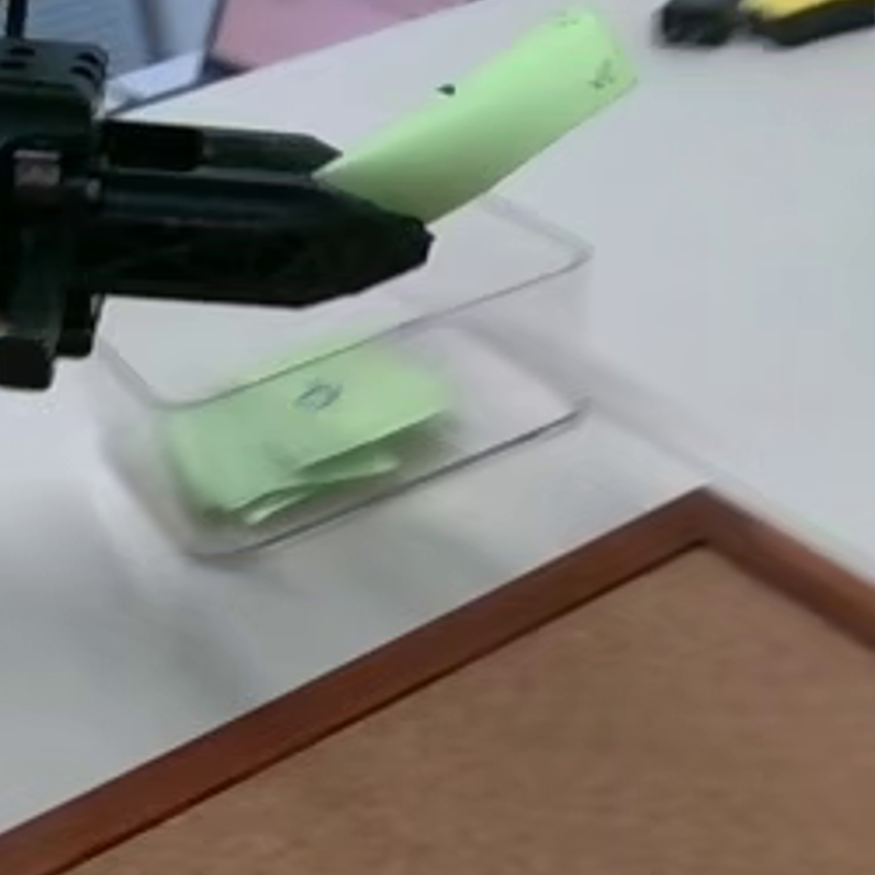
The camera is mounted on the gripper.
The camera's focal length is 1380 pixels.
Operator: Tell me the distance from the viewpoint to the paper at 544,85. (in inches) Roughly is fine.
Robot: 11 in.
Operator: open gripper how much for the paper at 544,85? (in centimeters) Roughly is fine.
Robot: 2 cm.
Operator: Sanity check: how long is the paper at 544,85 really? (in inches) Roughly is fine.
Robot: 2 in.
